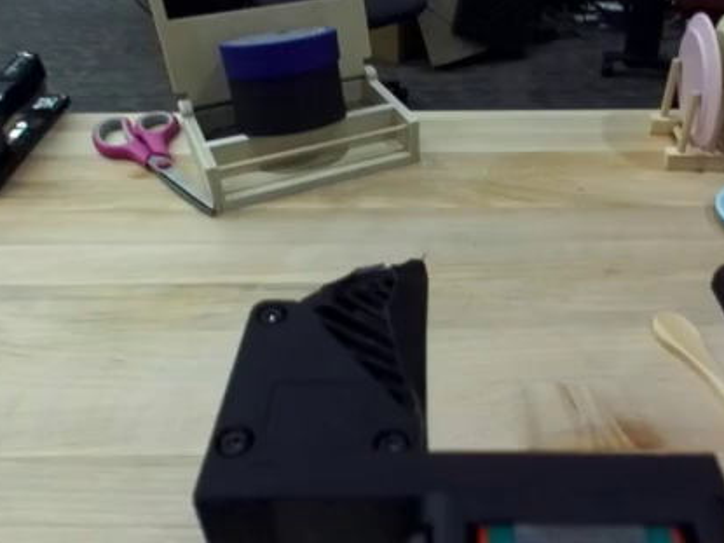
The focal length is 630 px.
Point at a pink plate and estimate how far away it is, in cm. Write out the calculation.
Location: (700, 54)
Edges: (700, 13), (700, 145)
Size in pixels = 145 - 13 = 132 px
Actual size ≈ 10.9 cm
Depth = focal length × actual size / size in pixels = 630 × 10.9 / 132 = 52.0 cm
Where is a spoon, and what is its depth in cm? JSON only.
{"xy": [676, 332], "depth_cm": 40.3}
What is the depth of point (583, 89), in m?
2.759
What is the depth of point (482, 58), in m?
3.035
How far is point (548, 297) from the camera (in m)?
0.431
